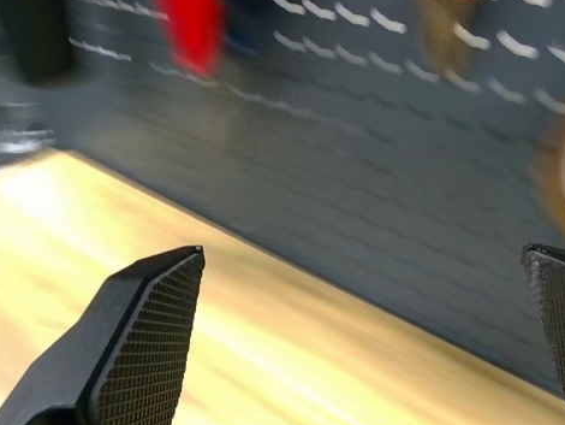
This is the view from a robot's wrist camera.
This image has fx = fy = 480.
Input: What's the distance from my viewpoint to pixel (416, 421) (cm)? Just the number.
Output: 32.1
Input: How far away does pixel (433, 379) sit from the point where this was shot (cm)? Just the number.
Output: 34.4
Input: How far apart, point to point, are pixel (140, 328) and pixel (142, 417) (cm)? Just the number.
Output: 1.4
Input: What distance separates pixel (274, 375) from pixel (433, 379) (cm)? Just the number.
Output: 11.9
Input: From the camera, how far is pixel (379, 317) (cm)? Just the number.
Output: 38.6
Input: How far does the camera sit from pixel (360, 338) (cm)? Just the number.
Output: 37.5
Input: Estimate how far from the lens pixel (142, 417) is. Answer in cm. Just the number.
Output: 7.3
